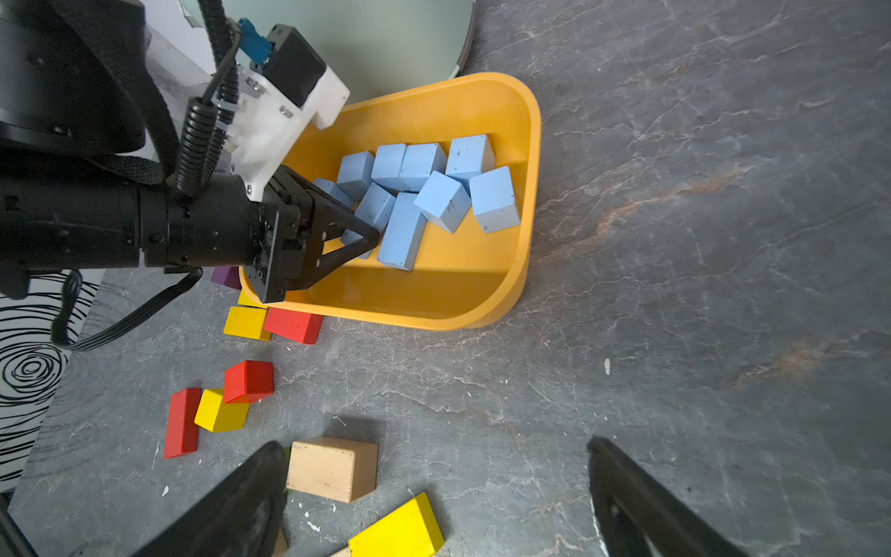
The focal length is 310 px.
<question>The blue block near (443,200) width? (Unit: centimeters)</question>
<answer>approx. 3.9 cm</answer>
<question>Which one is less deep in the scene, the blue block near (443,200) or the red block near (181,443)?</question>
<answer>the blue block</answer>
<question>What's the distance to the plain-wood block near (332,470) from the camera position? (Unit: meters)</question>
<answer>approx. 0.216 m</answer>
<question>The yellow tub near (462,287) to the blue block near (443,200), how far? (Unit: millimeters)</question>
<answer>approx. 63 mm</answer>
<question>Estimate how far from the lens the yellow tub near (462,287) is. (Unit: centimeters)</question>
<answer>approx. 24.1 cm</answer>
